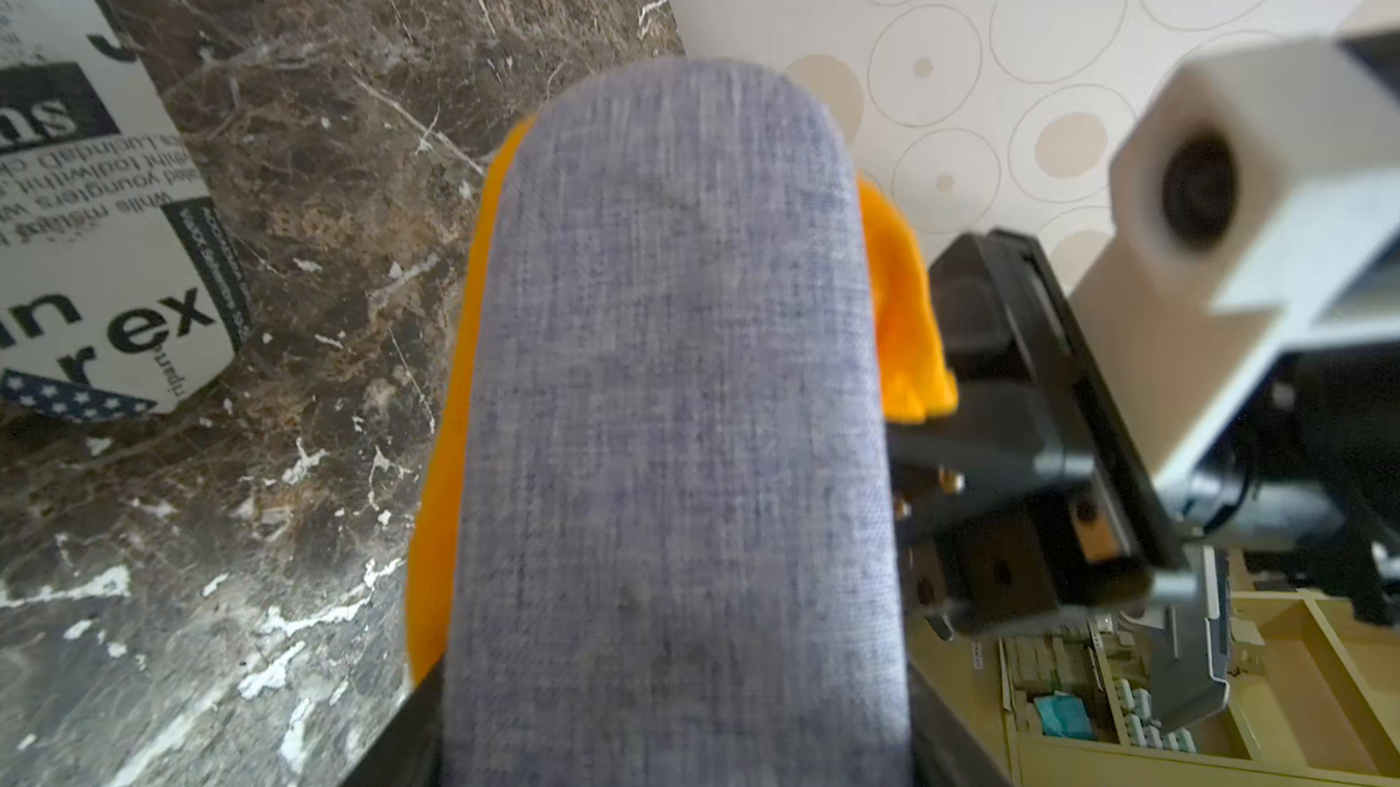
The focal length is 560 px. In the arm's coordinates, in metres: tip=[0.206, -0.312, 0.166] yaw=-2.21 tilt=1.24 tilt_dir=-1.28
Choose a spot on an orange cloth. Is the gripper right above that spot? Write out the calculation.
Orange cloth: pixel (918, 385)
Where the gripper would land: (222, 636)
Offset right in the picture ≈ 0.040 m
Offset up in the picture ≈ 0.051 m
Picture right, in the arm's axes = (cos(yaw), sin(yaw)) = (cos(-2.21), sin(-2.21)) = (-0.597, -0.803)
Picture up, in the arm's axes = (-sin(yaw), cos(yaw)) = (0.803, -0.597)
Move = offset right * picture right + offset up * picture up = 0.040 * (-0.597, -0.803) + 0.051 * (0.803, -0.597) = (0.017, -0.063) m
Target = tip + move = (0.206, -0.312) + (0.017, -0.063) = (0.223, -0.375) m
Length of the move = sqrt(0.017^2 + (-0.063)^2) = 0.065 m
Lined up (within 0.02 m)? 0.065 >= 0.02, so no
